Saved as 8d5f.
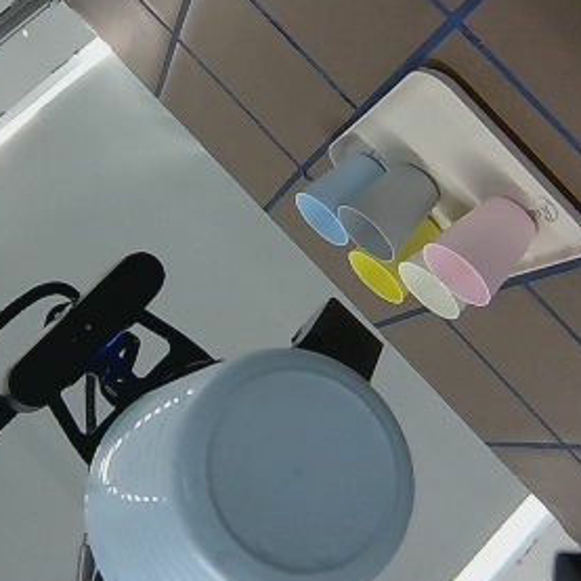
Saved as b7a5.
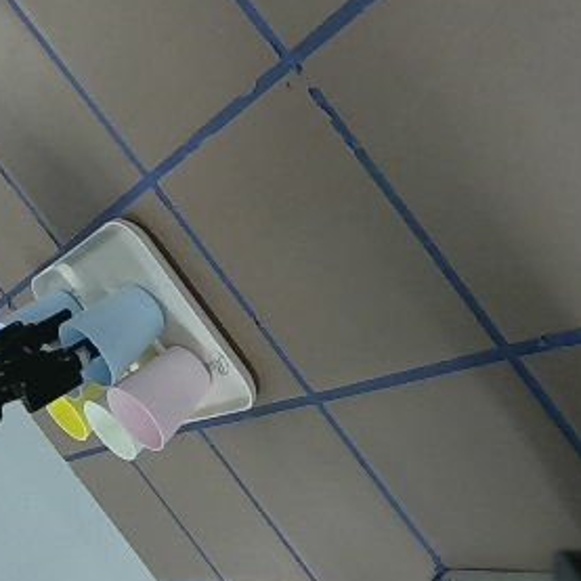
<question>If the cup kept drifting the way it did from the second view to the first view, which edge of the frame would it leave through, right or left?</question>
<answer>Right.</answer>
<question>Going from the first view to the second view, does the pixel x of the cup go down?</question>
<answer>Yes.</answer>
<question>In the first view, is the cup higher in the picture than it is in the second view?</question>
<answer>Yes.</answer>
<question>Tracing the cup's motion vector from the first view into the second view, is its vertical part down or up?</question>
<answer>Down.</answer>
